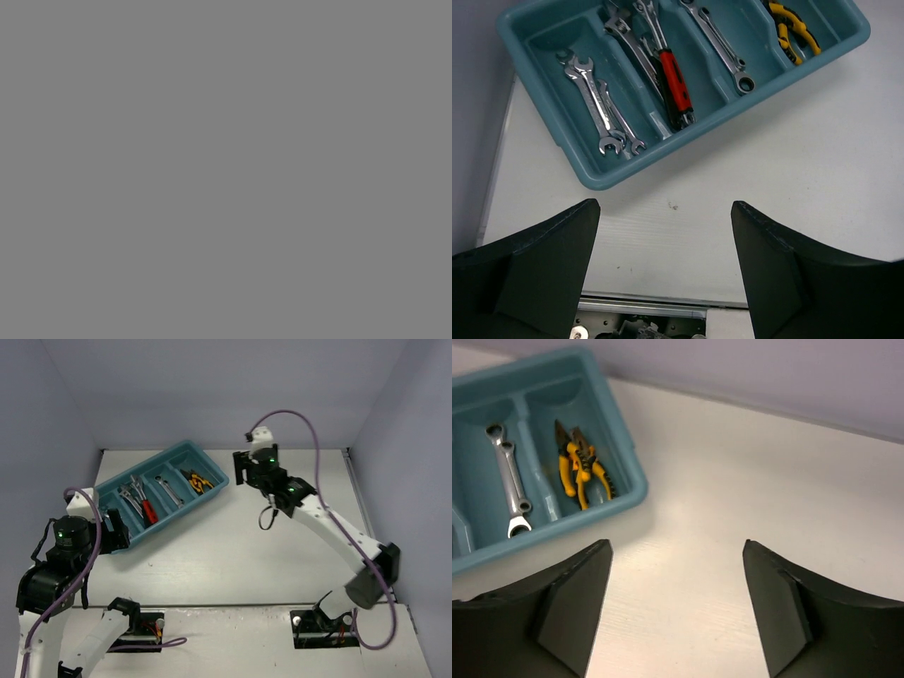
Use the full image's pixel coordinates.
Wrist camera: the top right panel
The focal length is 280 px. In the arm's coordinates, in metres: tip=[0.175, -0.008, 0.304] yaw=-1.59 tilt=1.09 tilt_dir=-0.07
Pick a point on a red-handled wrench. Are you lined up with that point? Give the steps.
Red-handled wrench: at (675, 85)
Spot straight below the gripper: (654, 222)
Offset right in the image: about 0.028 m
Offset up in the image: about 0.213 m
Image right, in the arm's axes = (cos(yaw), sin(yaw)) = (cos(-1.59), sin(-1.59)) = (-0.019, -1.000)
Image up, in the arm's axes = (-sin(yaw), cos(yaw)) = (1.000, -0.019)
Move = offset right * image right + offset up * image up = 0.028 * (-0.019, -1.000) + 0.213 * (1.000, -0.019) = (0.212, -0.032) m
Goal = tip + move = (0.175, -0.008) + (0.212, -0.032) = (0.387, -0.040) m
Length of the move = sqrt(0.212^2 + (-0.032)^2) = 0.214 m
Lined up (within 0.02 m)? 0.214 >= 0.02, so no
